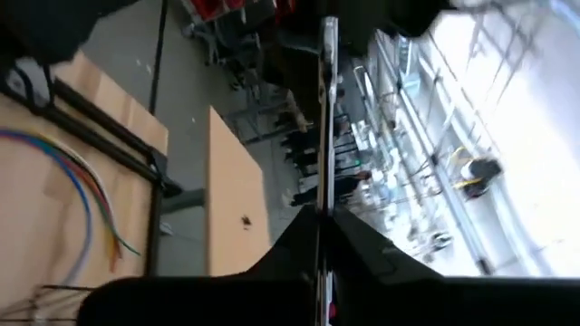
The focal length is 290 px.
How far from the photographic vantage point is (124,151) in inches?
24.00

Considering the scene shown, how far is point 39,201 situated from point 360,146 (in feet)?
14.888

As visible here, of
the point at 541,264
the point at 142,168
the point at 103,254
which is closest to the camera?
the point at 103,254

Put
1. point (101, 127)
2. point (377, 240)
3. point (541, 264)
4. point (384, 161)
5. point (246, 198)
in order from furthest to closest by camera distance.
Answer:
point (384, 161)
point (541, 264)
point (246, 198)
point (101, 127)
point (377, 240)

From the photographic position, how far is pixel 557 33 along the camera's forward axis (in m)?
2.102

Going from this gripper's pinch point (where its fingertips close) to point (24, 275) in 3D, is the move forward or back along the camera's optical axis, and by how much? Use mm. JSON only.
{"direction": "forward", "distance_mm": 278}

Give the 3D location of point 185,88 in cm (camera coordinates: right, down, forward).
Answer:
(-108.8, -78.4, 297.0)

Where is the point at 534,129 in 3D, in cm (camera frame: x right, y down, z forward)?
(206.2, -30.9, 246.9)

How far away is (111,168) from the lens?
1.895ft

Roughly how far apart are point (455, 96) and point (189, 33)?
10.421 feet

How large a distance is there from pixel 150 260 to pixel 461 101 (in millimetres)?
3643

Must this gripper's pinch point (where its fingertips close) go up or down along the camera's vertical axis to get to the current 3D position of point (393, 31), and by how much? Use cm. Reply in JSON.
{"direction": "up", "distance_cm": 11.8}

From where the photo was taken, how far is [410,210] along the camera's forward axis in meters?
4.335

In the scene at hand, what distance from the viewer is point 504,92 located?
2.708 m

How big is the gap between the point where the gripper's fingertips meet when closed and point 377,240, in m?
0.036

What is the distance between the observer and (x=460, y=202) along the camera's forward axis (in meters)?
3.533

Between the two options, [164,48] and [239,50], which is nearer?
[164,48]

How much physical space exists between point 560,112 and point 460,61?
4.137 ft

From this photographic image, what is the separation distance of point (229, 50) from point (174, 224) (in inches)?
108.07

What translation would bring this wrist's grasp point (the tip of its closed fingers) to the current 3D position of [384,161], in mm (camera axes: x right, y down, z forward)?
(1439, -74, 4476)

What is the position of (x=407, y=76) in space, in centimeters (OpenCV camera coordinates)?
(163.9, -126.3, 414.9)

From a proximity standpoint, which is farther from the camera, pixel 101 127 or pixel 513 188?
pixel 513 188

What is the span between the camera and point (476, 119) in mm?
3135

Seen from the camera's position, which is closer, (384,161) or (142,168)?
(142,168)

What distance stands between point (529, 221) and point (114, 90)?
3.424 meters

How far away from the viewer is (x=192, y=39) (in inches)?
136.66

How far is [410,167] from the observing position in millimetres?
4307
